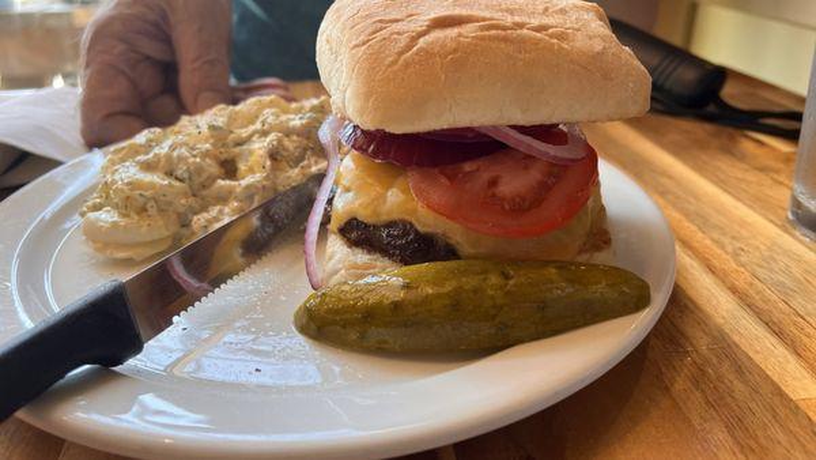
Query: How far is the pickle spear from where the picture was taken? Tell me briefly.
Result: 34.0cm from the camera.
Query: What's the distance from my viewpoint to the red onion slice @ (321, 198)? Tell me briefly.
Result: Roughly 42.6cm.
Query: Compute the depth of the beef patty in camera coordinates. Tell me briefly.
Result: I'd estimate 37.9cm.
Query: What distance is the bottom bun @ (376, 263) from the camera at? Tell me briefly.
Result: Roughly 38.2cm.
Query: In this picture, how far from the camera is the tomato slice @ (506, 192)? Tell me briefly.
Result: About 37.2cm from the camera.
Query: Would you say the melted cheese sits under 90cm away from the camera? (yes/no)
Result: Yes
